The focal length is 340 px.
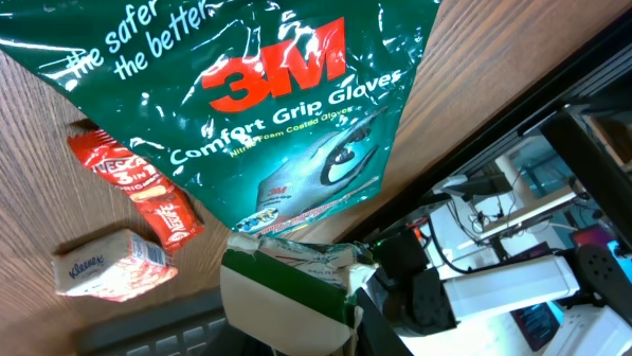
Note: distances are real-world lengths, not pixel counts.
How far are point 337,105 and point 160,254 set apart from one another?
0.18m

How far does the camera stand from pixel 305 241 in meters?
0.47

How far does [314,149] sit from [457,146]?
206mm

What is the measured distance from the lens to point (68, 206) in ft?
0.59

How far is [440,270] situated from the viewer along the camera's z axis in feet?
1.43

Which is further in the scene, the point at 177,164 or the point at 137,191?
the point at 137,191

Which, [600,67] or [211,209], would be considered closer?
[211,209]

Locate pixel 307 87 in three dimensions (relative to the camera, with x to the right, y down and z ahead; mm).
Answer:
(-4, -39, 147)

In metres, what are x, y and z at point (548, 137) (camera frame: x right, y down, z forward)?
(0.204, -0.036, 0.304)

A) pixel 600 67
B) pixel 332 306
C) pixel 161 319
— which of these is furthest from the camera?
pixel 161 319

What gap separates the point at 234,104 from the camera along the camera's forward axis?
0.14 metres

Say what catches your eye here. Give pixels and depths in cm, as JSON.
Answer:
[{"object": "packet", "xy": [290, 295], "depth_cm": 7.0}]

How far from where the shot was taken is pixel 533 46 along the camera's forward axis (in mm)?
219

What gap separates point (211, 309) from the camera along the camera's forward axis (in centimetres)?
50.5

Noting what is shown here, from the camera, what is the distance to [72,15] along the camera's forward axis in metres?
0.08

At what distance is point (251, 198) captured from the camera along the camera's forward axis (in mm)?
215

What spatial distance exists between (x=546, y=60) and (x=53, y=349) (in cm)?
65.4

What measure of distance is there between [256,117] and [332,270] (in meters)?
0.09
